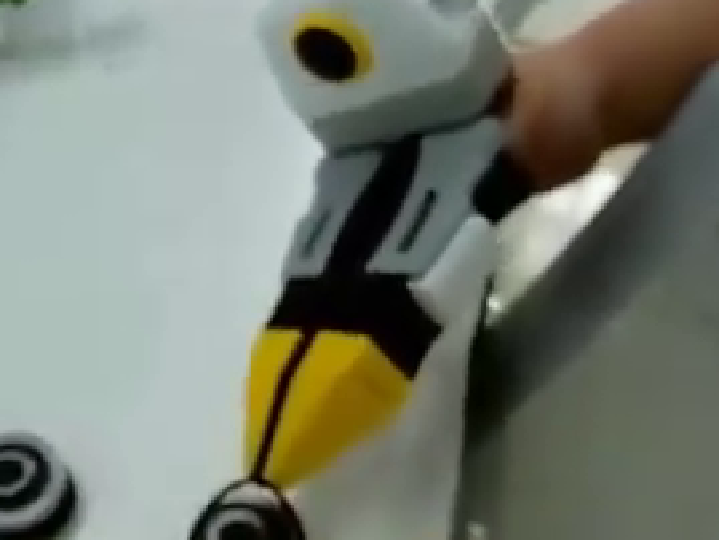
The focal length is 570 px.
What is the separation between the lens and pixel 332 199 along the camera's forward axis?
0.213m

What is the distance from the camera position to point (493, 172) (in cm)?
17.4

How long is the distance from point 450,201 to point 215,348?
143 millimetres

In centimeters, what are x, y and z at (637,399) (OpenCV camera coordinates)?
(12.2, 5.2, 22.0)

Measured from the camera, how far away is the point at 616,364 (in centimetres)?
23.5

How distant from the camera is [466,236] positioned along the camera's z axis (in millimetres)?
164

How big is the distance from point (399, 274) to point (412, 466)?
0.323 feet

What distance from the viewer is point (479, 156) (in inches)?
6.93

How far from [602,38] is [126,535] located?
0.936 ft

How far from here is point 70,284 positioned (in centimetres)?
28.0

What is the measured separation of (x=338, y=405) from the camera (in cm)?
15.4

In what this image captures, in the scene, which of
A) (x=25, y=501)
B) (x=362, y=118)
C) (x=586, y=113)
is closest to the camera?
(x=25, y=501)

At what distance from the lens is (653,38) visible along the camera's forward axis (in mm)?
223

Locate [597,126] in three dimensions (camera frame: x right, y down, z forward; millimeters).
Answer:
(106, -61, 227)

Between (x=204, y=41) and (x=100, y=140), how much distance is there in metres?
0.393

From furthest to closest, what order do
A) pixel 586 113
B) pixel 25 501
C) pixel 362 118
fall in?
pixel 586 113 > pixel 362 118 > pixel 25 501

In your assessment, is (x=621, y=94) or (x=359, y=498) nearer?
(x=359, y=498)

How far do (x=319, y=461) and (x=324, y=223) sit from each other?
0.088m

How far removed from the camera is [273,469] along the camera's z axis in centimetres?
15.2

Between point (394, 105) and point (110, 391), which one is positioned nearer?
point (394, 105)

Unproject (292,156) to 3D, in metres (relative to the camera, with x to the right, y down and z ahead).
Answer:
(-0.052, -0.091, 0.449)

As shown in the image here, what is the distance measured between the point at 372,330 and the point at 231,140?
34.7cm

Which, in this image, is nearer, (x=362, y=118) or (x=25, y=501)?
(x=25, y=501)
